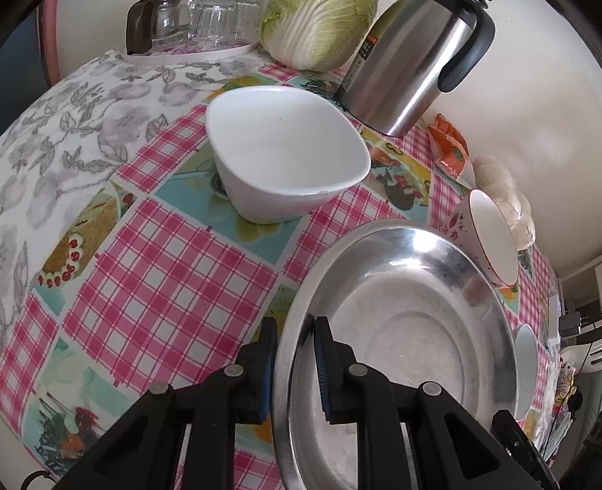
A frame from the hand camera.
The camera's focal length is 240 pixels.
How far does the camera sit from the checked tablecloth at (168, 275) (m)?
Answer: 0.148 meters
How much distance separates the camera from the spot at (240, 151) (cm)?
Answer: 20.2 centimeters
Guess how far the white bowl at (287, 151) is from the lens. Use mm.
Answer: 223 millimeters
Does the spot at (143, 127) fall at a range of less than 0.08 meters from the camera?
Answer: no
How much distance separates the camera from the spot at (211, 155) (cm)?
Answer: 19.9 centimeters
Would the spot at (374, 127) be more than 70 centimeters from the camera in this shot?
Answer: no
